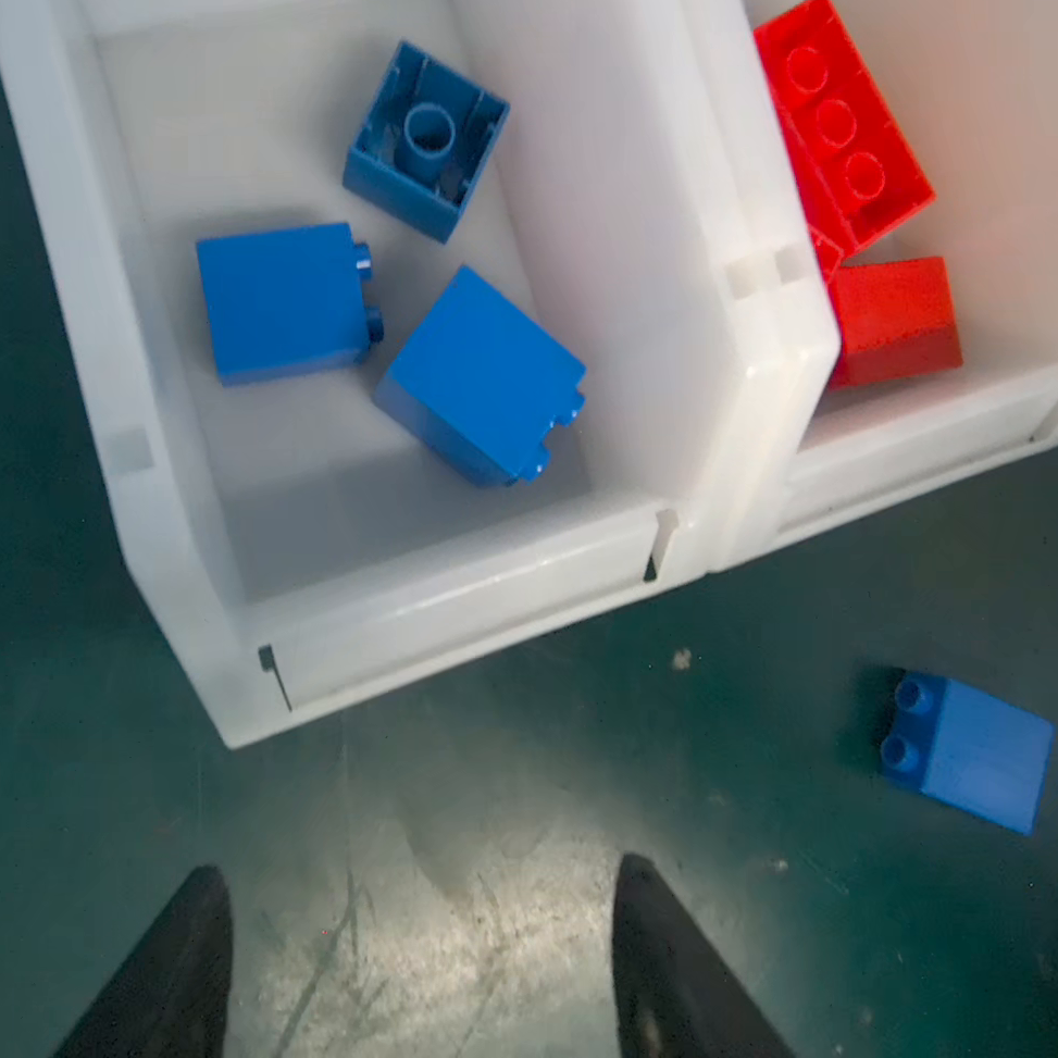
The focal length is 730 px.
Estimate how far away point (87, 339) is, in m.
0.115
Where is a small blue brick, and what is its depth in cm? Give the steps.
Location: (965, 751)
Opposite edges: (895, 720), (1043, 778)
Apparent span = sqrt((1043 - 895)^2 + (778 - 720)^2) = 159 px
Physical span ≈ 4.4 cm
Depth = focal length * physical span / apparent span = 730 * 4.4 / 159 = 20.2 cm
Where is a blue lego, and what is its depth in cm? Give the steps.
Location: (435, 122)
Opposite edges: (367, 115), (482, 169)
Apparent span = sqrt((482 - 367)^2 + (169 - 115)^2) = 127 px
Physical span ≈ 3.3 cm
Depth = focal length * physical span / apparent span = 730 * 3.3 / 127 = 19.0 cm
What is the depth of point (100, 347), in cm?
11.5
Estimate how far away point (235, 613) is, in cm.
14.2
